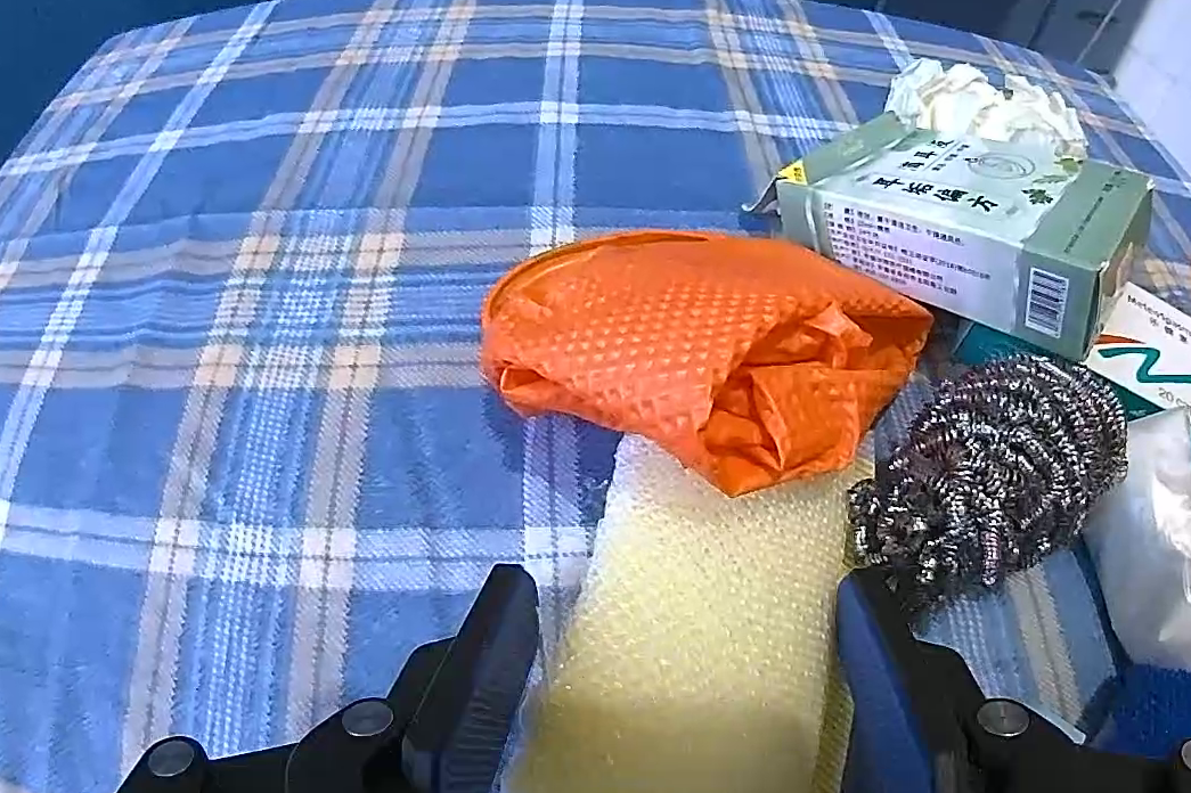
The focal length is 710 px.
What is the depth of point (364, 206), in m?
0.18
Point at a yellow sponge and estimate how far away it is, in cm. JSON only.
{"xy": [699, 647], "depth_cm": 10.7}
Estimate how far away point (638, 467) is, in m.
0.12
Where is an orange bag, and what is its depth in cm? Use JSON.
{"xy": [699, 351], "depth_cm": 11.9}
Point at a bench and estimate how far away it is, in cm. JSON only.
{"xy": [197, 362], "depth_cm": 14.4}
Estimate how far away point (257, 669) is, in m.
0.11
